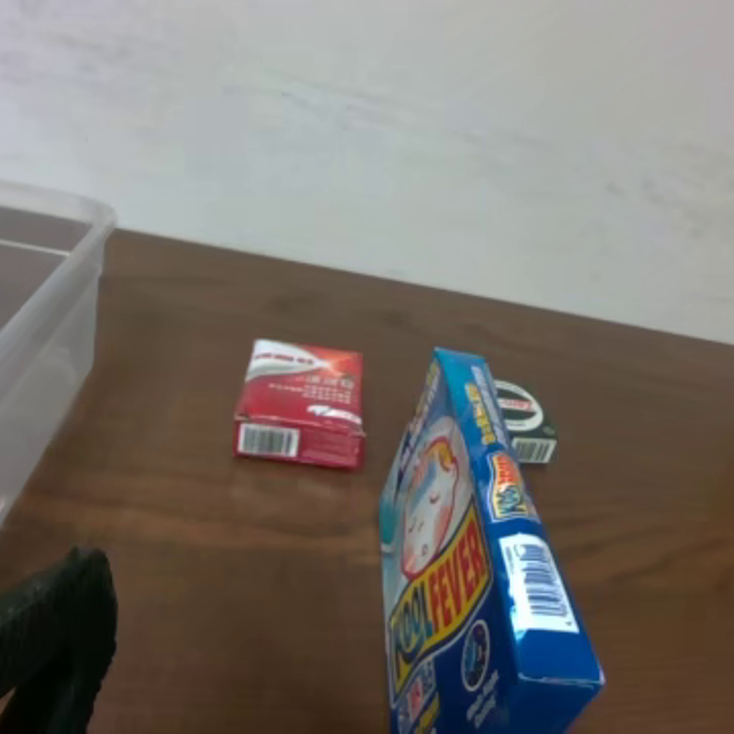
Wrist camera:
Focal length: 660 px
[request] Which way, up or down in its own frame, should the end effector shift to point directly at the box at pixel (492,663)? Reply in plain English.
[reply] To aim directly at the box at pixel (492,663), the end effector must shift, in its own frame, down.
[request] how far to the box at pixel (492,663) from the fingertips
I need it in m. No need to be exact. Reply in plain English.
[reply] From the fingertips, the distance to the box at pixel (492,663) comes to 0.11 m.
